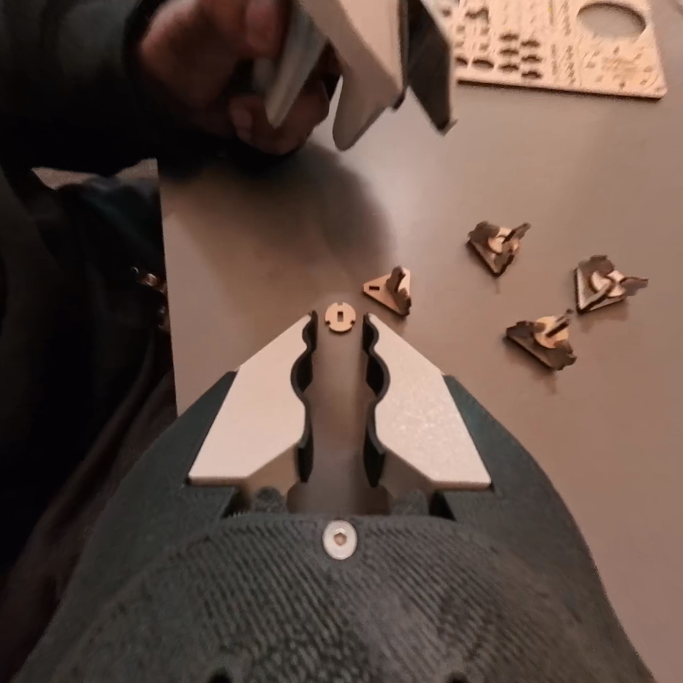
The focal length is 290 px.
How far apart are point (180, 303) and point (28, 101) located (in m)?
0.152

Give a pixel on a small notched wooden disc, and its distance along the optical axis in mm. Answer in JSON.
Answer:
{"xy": [340, 318], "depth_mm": 165}

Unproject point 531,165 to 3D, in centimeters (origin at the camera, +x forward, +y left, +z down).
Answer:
(19.6, -13.0, -12.0)

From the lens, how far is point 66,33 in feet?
0.500

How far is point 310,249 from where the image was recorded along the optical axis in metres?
0.180

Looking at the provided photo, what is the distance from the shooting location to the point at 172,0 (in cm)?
13.4

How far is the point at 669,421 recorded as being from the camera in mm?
143

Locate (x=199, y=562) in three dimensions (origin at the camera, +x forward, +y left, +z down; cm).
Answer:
(4.7, 2.3, 3.6)

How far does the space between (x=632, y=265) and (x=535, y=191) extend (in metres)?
0.072

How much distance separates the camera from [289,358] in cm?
10.0

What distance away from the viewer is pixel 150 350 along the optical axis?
0.240 m

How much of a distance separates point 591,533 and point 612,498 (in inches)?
0.76

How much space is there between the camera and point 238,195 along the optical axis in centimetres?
19.4

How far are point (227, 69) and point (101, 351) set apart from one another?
0.199 m

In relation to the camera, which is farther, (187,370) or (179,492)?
(187,370)

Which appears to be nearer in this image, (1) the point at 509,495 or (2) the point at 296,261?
(1) the point at 509,495

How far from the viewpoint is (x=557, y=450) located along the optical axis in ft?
0.460

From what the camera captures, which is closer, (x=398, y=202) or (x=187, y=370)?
(x=187, y=370)
